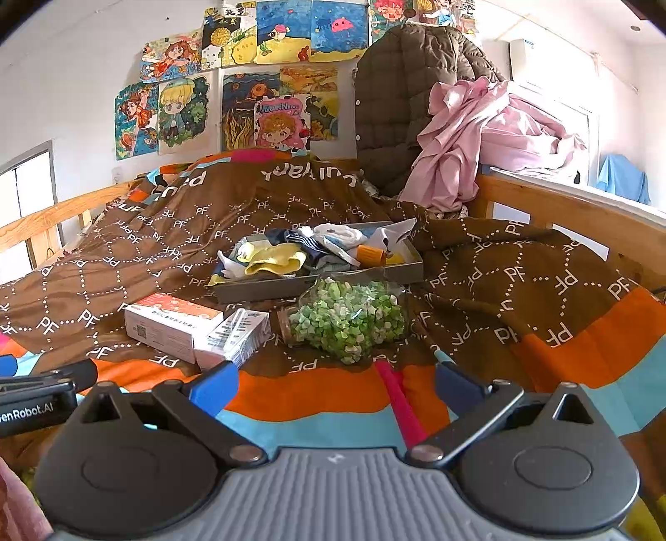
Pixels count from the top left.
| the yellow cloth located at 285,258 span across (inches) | 1.8 |
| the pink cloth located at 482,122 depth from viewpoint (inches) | 23.7 |
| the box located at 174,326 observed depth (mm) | 347 |
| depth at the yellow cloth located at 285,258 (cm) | 47.7 |
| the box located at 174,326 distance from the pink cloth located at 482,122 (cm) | 75.1 |
